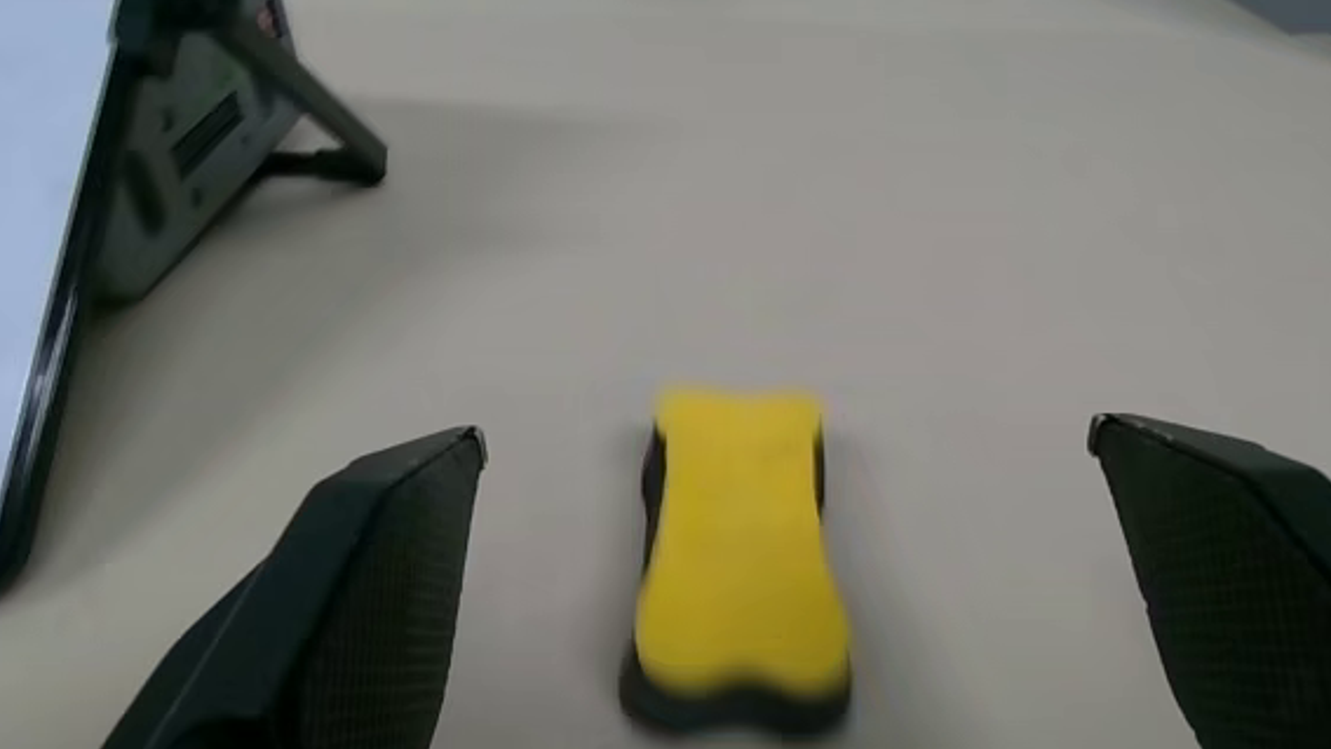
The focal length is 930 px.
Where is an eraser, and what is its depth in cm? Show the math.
Position in the image: (742, 552)
Opposite edges: (644, 560), (829, 564)
Apparent size = sqrt((829 - 644)^2 + (564 - 560)^2) = 185 px
Actual size: about 3.3 cm
Distance = focal length * actual size / apparent size = 930 * 3.3 / 185 = 16.6 cm
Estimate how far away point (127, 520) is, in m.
0.18
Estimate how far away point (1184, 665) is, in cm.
8.6
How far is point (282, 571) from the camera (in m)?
0.07
